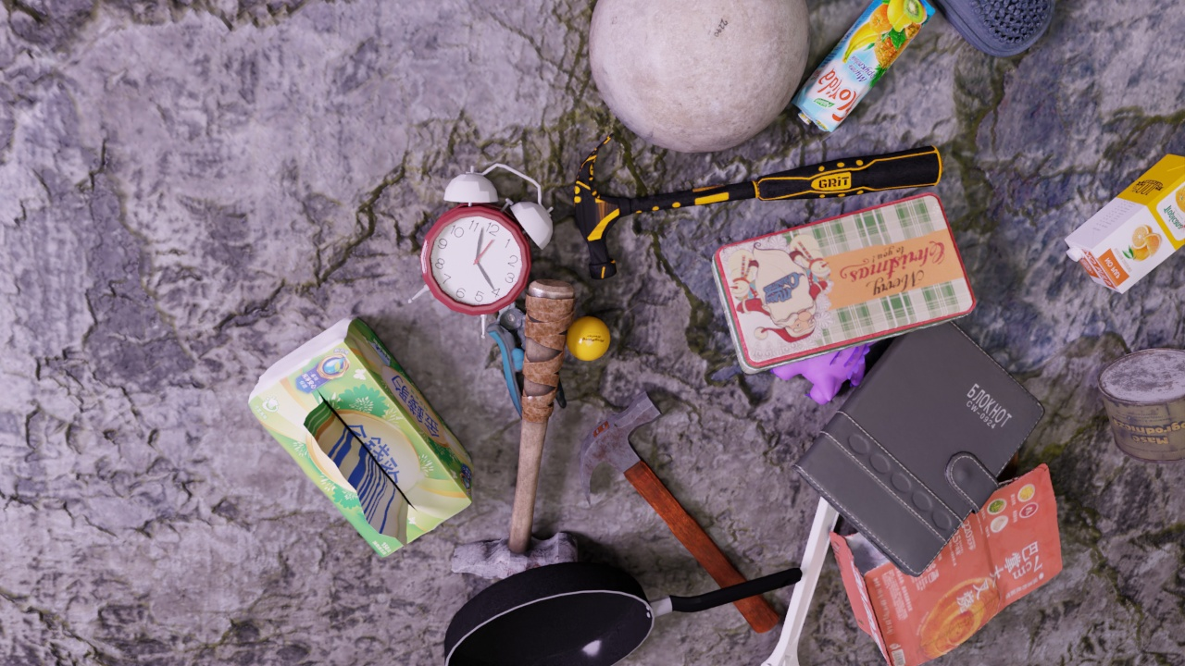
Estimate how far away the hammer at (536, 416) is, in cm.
77.7
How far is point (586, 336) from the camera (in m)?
0.743
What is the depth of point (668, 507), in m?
0.839
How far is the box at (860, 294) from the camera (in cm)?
73.9
